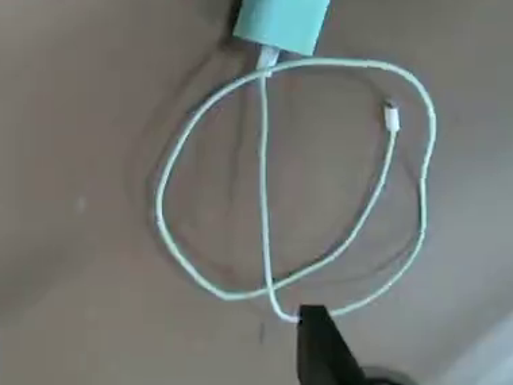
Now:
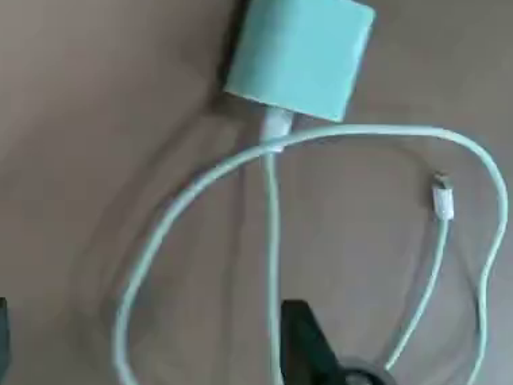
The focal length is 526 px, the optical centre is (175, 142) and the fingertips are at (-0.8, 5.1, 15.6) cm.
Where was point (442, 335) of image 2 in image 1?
[390, 220]
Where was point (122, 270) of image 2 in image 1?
[162, 157]
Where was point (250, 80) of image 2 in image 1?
[250, 27]
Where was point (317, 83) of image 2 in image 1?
[296, 29]
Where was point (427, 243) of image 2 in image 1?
[379, 150]
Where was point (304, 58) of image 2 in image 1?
[286, 12]
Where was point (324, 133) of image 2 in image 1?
[301, 63]
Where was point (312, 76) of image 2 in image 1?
[292, 24]
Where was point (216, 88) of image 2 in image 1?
[227, 33]
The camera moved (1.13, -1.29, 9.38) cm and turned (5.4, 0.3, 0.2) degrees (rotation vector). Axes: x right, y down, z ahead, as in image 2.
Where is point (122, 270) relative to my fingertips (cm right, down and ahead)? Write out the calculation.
In image 1: (162, 157)
Lens distortion: small
With the camera's turn undone = (162, 157) rotated by (-5.4, -0.3, -0.2) degrees = (159, 207)
Parallax in y = 207 − 270 = -63 px
Pixels from centre = 207 − 142 = 65 px
Depth = (focal length × move down − pixels from centre × move ahead) / parallax = (526 × (-1.29) − 65 × 9.38) / (-63) = (-678.54 − 609.7) / (-63) = -1288.24 / (-63) = 20.4 cm
Right of the camera = (x − centre x) × depth / focal length = (122 − 175) × 20.4 / 526 = -2.1 cm
Down from the camera = (y − centre y) × depth / focal length = (270 − 142) × 20.4 / 526 = 5.0 cm
From the fingertips = (right, down, depth) − fingertips = (-2.1, 5.0, 20.4) − (-0.8, 5.1, 15.6) = (-1.3, -0.1, 4.8) cm
Between the fingers? no
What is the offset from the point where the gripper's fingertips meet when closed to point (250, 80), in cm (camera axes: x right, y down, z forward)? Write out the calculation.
In image 1: (250, 27)
Lens distortion: small
With the camera's turn undone = (250, 27) rotated by (-5.4, -0.3, -0.2) degrees = (246, 78)
Parallax in x = 246 − 250 = -4 px, too small to triangulate
Depth by eye ≈ 18.0 cm
Right of the camera = (x − centre x) × depth / focal length = (250 − 175) × 18.0 / 526 = 2.6 cm
Down from the camera = (y − centre y) × depth / focal length = (80 − 142) × 18.0 / 526 = -2.1 cm
From the fingertips = (right, down, depth) − fingertips = (2.6, -2.1, 18.0) − (-0.8, 5.1, 15.6) = (3.4, -7.2, 2.4) cm
Between the fingers? no
